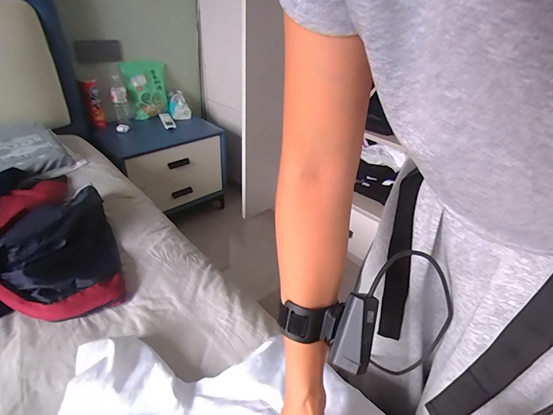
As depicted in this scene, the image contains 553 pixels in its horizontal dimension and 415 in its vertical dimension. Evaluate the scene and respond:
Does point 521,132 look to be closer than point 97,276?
Yes

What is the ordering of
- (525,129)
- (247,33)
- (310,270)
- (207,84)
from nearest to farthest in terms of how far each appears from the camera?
(525,129)
(310,270)
(247,33)
(207,84)

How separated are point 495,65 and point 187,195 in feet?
5.109

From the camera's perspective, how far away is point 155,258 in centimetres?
78.6

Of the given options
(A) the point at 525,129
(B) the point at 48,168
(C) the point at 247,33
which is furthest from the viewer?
(B) the point at 48,168

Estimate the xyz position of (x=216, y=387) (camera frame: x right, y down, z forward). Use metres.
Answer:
(-0.091, 0.273, 0.505)

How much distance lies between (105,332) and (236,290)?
0.848 ft

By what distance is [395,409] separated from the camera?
552mm

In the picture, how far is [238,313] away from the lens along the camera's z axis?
645 mm

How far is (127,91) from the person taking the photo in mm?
1475

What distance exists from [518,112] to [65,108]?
1.509m

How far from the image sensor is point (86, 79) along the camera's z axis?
4.514 feet

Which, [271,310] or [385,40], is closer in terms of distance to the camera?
[385,40]

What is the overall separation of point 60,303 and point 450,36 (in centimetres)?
71.1

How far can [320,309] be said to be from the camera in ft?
1.043

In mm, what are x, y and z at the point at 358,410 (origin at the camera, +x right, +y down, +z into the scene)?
(107, 266, 437)

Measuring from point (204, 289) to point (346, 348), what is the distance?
45.8 cm

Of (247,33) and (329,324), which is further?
(247,33)

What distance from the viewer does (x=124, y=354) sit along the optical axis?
53.2 cm

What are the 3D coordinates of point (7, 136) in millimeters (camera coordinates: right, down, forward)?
(-894, -238, 1107)

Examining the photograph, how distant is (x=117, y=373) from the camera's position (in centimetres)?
50.8

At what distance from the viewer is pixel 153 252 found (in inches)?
31.72

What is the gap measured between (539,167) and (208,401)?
50.0 cm
